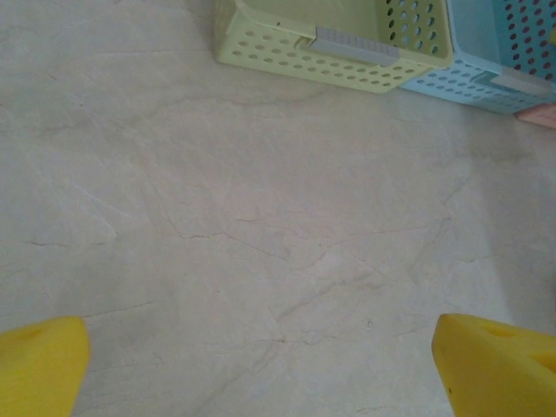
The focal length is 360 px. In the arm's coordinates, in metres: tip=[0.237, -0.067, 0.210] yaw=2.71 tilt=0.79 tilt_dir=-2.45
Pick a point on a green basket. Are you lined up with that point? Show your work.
Green basket: at (290, 54)
Where the gripper would land if lowered vertically: (153, 304)
Gap right in the picture ≈ 0.095 m
Gap up in the picture ≈ 0.203 m
Picture right, in the arm's axes = (cos(yaw), sin(yaw)) = (cos(2.71), sin(2.71)) = (-0.908, 0.418)
Picture up, in the arm's axes = (-sin(yaw), cos(yaw)) = (-0.418, -0.908)
Move = gap right * picture right + gap up * picture up = 0.095 * (-0.908, 0.418) + 0.203 * (-0.418, -0.908) = (-0.171, -0.145) m
Target = tip + move = (0.237, -0.067) + (-0.171, -0.145) = (0.066, -0.212) m
Distance to move = sqrt((-0.171)^2 + (-0.145)^2) = 0.224 m
Lined up (within 0.02 m)? 0.224 >= 0.02, so no
